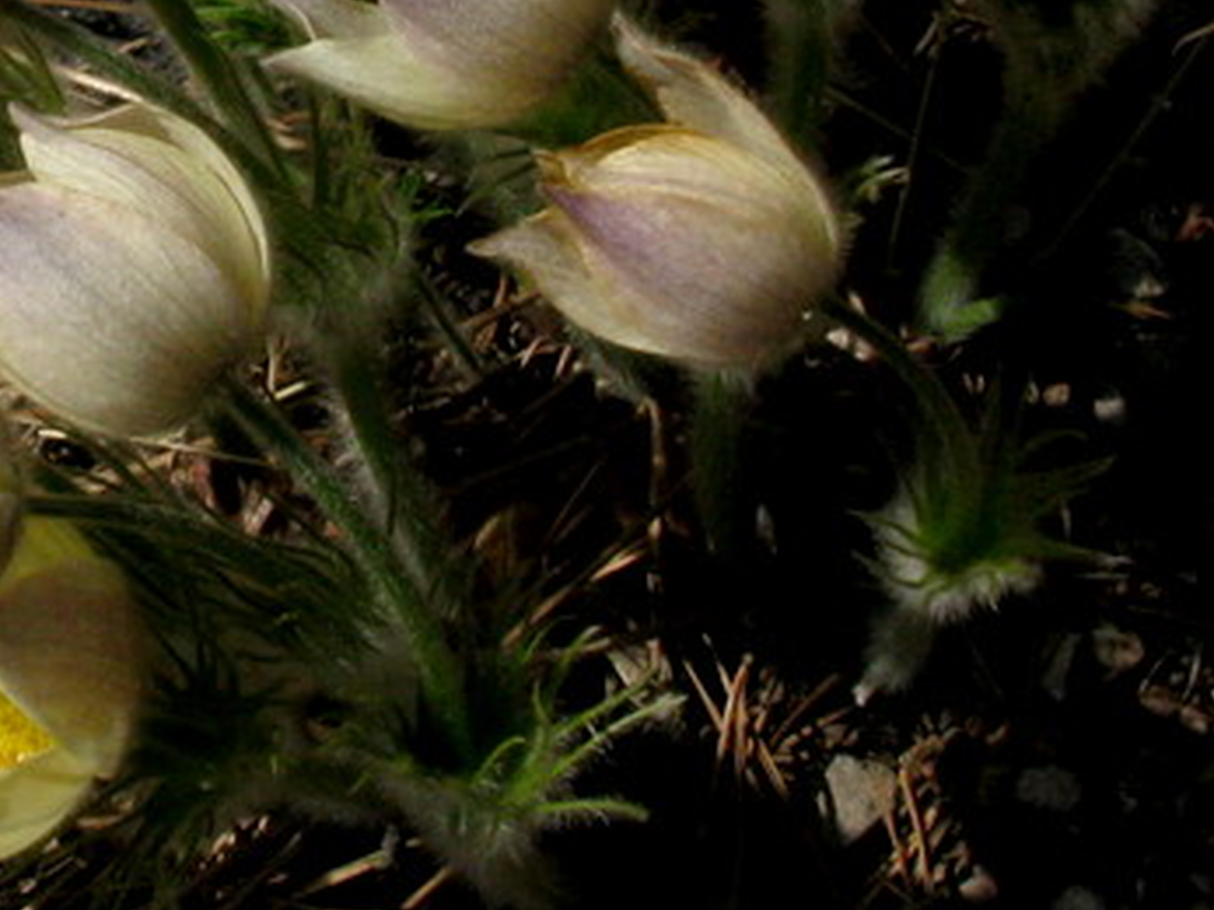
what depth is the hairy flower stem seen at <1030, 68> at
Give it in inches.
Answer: 18.2in
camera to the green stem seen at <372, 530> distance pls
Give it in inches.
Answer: 16.9in
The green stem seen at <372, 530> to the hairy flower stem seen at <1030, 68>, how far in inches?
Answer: 3.9in
